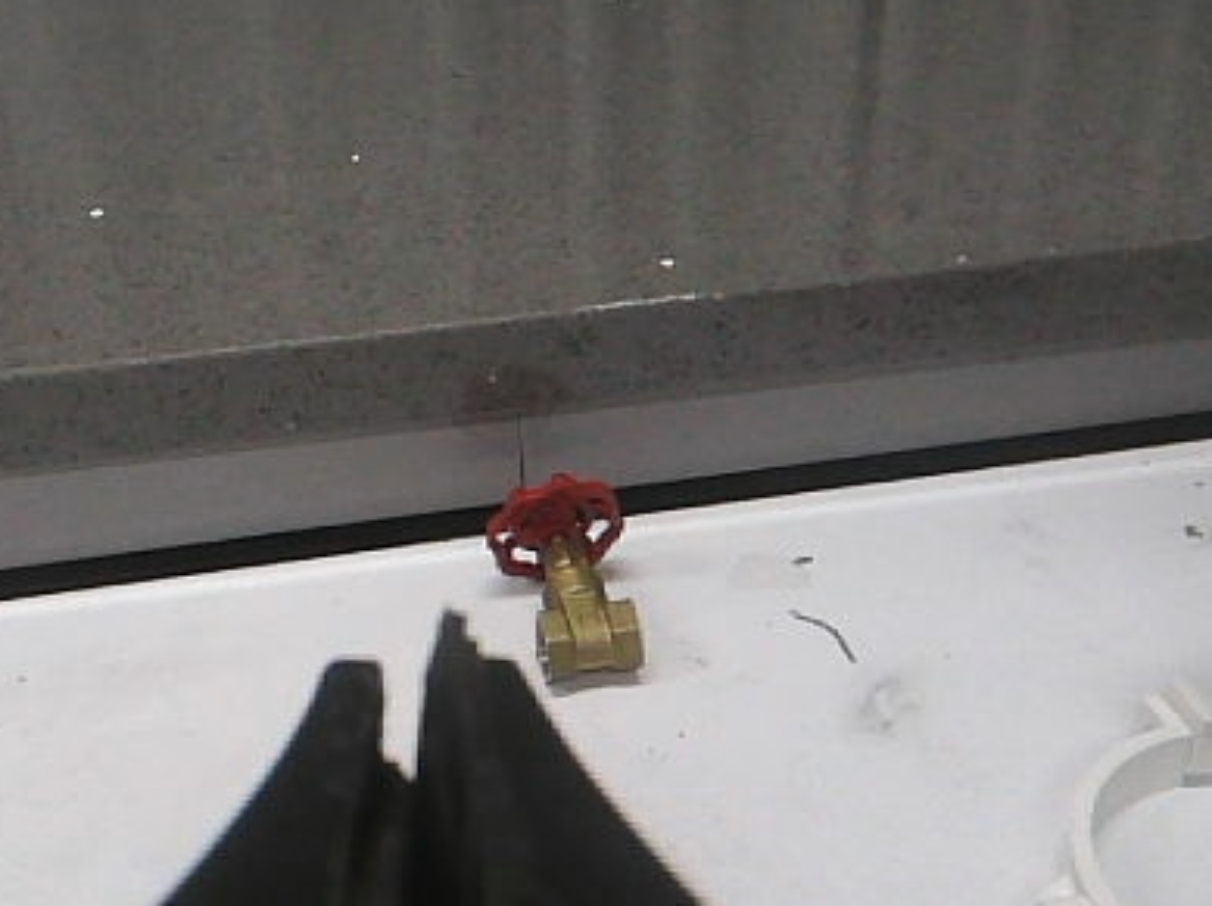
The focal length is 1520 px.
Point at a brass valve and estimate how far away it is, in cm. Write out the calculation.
Pixel: (556, 527)
Endpoints: (547, 483), (581, 673)
Size in pixels = sqrt((581 - 547)^2 + (673 - 483)^2) = 193 px
Real size: about 7.2 cm
Depth = focal length * real size / size in pixels = 1520 * 7.2 / 193 = 56.7 cm
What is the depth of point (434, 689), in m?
0.13
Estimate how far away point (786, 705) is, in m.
0.51
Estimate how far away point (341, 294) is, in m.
0.60
